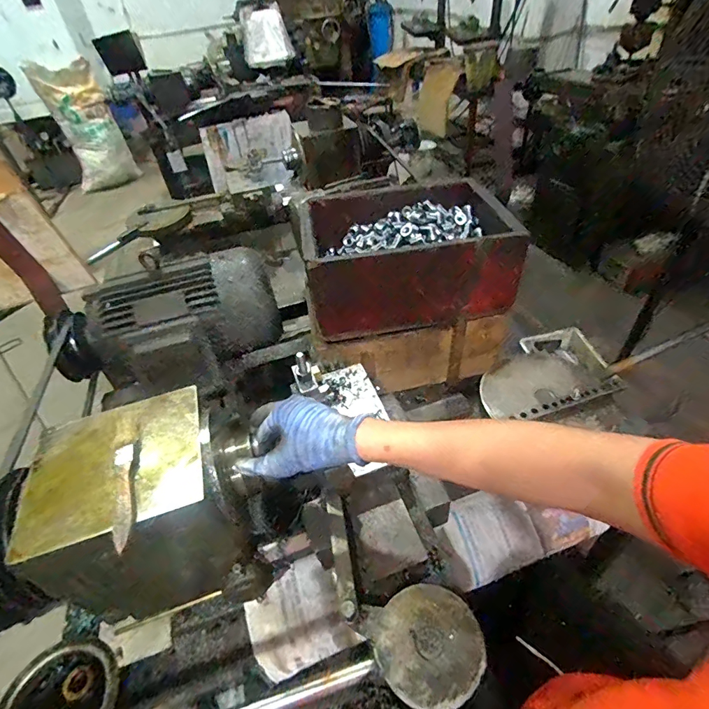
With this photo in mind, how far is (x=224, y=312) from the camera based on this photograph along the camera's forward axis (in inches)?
27.22

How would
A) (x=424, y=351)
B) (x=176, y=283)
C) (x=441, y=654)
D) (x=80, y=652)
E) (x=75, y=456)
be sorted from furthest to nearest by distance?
1. (x=424, y=351)
2. (x=176, y=283)
3. (x=80, y=652)
4. (x=75, y=456)
5. (x=441, y=654)

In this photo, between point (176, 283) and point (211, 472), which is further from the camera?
point (176, 283)

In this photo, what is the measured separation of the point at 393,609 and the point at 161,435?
0.988 ft

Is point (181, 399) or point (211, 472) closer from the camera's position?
point (211, 472)

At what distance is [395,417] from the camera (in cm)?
61.4

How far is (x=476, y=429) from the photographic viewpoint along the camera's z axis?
1.218 feet

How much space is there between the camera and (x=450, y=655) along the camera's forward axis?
0.383 meters

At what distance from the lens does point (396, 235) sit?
74.7 centimetres

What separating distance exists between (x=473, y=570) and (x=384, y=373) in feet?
1.165

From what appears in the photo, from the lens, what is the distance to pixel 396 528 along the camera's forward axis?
1.583ft

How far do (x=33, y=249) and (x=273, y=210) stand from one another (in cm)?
63.7

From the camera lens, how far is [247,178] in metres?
1.242

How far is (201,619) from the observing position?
558mm

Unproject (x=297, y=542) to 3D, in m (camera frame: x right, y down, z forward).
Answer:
(-0.071, 0.236, 0.512)

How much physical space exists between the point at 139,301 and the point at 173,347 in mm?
102

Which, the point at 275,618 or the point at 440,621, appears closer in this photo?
the point at 440,621

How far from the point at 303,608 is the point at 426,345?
464mm

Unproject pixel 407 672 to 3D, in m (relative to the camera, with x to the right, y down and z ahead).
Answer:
(0.049, 0.294, 0.377)

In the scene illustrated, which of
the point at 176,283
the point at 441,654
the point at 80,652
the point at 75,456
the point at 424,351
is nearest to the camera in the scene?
the point at 441,654

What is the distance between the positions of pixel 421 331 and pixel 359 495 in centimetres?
32.5

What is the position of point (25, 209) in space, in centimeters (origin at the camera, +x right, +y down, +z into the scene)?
(-57.4, -25.3, 71.1)

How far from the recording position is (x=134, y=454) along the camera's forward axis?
0.416m
